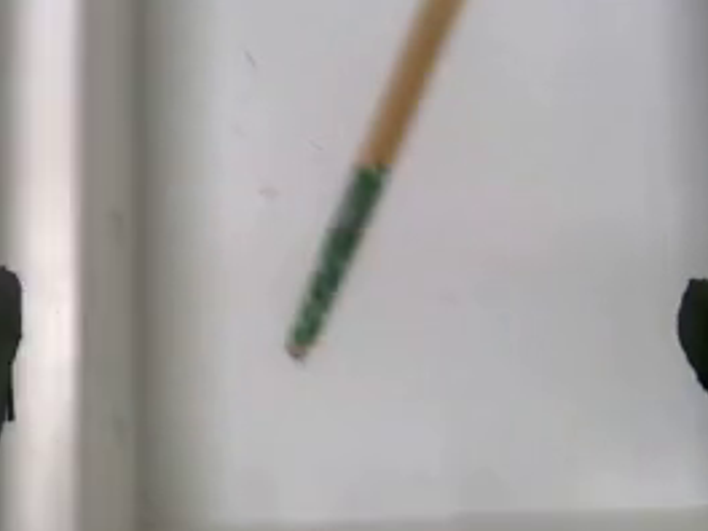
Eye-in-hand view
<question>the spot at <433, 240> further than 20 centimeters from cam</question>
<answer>Yes.</answer>
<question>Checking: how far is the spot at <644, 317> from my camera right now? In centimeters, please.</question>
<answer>That's 34.7 centimeters.</answer>
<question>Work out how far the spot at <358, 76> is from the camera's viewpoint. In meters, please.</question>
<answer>About 0.354 meters.</answer>
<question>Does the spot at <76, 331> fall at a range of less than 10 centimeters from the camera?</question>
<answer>No.</answer>
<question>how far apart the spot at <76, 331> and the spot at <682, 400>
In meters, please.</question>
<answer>approx 0.241 meters</answer>
